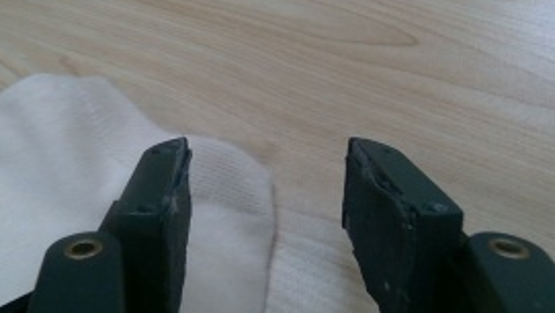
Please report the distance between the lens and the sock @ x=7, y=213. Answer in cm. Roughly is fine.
11
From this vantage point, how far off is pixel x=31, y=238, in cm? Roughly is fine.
11
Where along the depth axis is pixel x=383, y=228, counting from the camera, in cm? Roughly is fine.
8
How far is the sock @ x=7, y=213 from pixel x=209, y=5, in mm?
112
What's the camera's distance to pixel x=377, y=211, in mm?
84
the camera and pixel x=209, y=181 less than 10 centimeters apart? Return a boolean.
false
